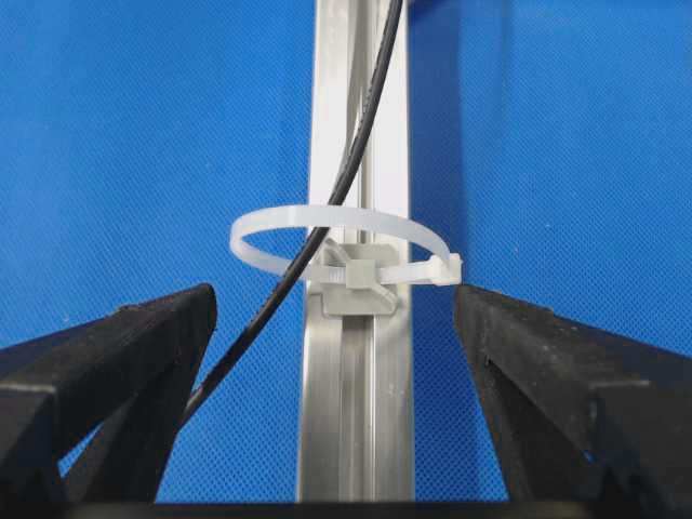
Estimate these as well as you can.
Question: What's the depth of the spot at pixel (442, 317) in this frame?
Answer: 22.2 centimetres.

Question: Guess how far the spot at pixel (570, 129) is from the lens.
Answer: 24.0 centimetres.

Question: What distance separates the spot at pixel (423, 17) from the camera?
Answer: 26.3 centimetres.

Question: How much distance separates the camera from the spot at pixel (508, 42)?
Answer: 25.5 centimetres.

Question: i need the depth for the spot at pixel (481, 205)
Answer: 23.3 centimetres.

Question: How far from the camera would you say the spot at pixel (467, 210) is?
Answer: 23.3 centimetres.

Question: Please estimate how far the spot at pixel (508, 42) lies from the spot at pixel (470, 56).
Answer: 1.5 centimetres.

